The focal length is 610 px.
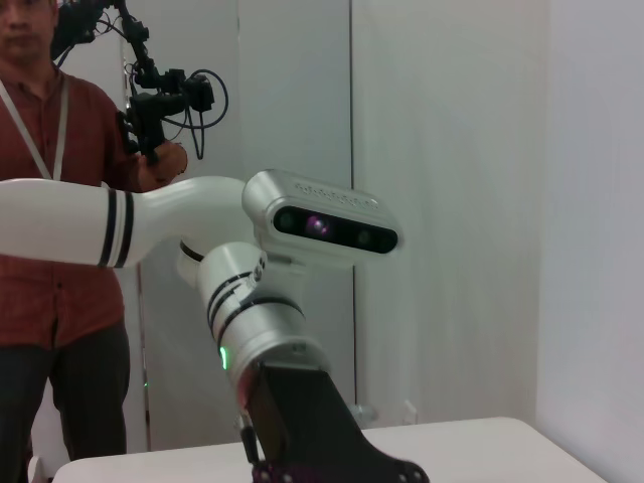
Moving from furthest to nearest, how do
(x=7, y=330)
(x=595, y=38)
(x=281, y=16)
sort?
(x=281, y=16), (x=7, y=330), (x=595, y=38)

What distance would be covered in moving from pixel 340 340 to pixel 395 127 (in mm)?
786

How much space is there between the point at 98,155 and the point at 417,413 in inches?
38.08

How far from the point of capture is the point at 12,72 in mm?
1157

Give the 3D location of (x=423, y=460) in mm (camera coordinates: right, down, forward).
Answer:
(111, 255, 720)

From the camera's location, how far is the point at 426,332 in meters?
1.463

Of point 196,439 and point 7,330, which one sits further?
point 196,439

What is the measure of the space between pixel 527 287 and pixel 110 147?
89.1 cm

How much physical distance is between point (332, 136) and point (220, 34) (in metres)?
0.466

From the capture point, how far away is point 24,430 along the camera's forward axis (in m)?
1.223

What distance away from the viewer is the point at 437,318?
4.577 feet

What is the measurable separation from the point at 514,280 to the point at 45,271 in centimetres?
90.6

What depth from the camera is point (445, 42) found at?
135.1 centimetres

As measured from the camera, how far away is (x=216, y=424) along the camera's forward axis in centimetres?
204.0

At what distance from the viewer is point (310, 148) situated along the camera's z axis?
6.508 ft

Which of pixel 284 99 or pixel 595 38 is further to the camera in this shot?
pixel 284 99

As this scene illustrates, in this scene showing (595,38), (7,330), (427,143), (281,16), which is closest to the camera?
(595,38)

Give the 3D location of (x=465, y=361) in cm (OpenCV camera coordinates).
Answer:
(28.2, 24.6, 126.5)

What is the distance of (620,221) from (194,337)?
155.6 centimetres

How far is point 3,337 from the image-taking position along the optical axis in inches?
47.79

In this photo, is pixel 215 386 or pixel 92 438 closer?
pixel 92 438

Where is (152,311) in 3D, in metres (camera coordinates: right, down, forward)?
(-0.566, 0.220, 1.963)

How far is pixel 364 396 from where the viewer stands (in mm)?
1975
